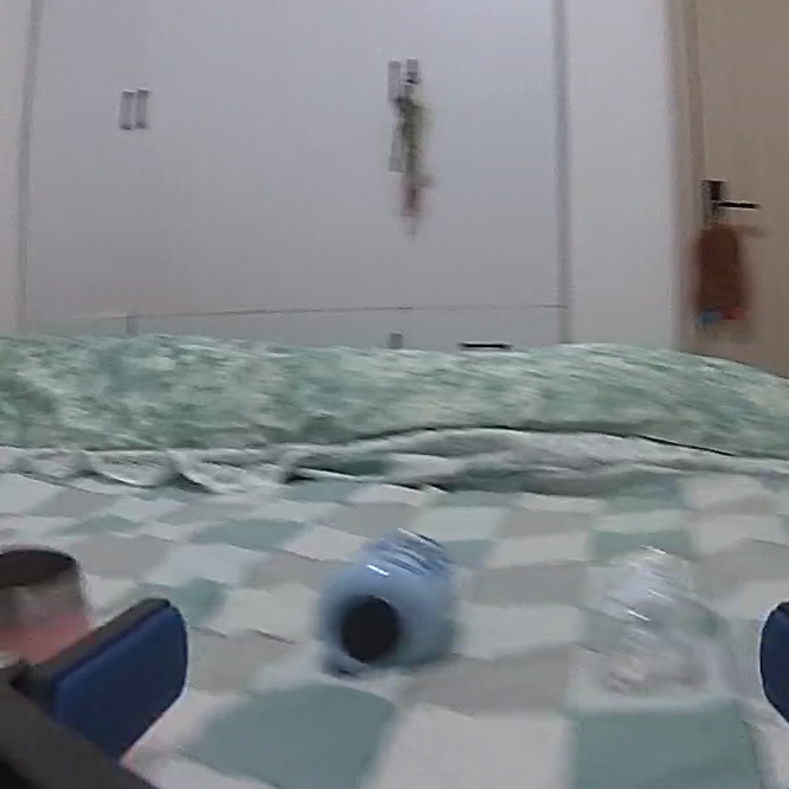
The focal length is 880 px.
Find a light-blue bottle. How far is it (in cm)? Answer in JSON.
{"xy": [385, 611], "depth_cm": 53.7}
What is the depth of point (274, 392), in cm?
130.4
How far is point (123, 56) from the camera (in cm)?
244.9
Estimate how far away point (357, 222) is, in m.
2.398
